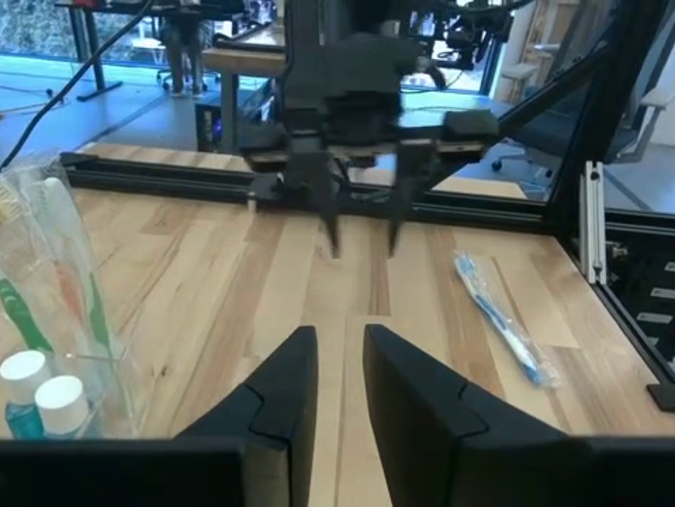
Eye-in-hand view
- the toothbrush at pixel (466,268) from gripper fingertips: 44.4 cm
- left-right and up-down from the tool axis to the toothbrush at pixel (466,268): 17.5 cm to the right, 13.2 cm down
